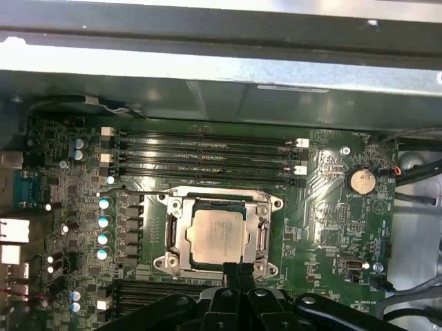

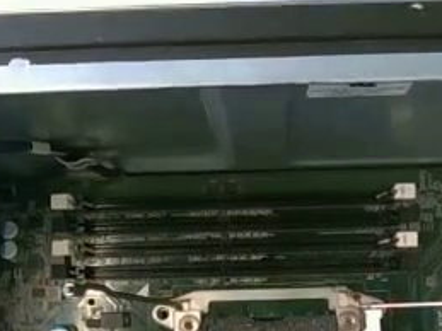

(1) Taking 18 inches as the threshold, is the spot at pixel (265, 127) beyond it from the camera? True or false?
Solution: false
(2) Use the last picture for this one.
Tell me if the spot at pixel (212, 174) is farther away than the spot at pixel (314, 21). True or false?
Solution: true
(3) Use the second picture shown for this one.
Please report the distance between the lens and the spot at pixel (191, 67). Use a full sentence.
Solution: In camera coordinates, the spot at pixel (191, 67) has a depth of 6.4 inches.
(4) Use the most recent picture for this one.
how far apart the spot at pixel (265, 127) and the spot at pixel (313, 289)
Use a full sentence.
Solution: The distance separating the spot at pixel (265, 127) and the spot at pixel (313, 289) is roughly 3.6 inches.
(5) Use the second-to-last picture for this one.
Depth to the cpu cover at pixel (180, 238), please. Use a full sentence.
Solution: In camera coordinates, the cpu cover at pixel (180, 238) has a depth of 8.6 inches.
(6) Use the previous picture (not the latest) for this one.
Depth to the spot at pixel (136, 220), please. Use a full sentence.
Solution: From the lens, the spot at pixel (136, 220) is about 8.6 inches away.
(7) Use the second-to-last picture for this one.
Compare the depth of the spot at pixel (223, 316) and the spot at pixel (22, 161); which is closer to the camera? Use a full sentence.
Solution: Looking at the spot at pixel (223, 316) and the spot at pixel (22, 161), the camera sits closer to the spot at pixel (223, 316).
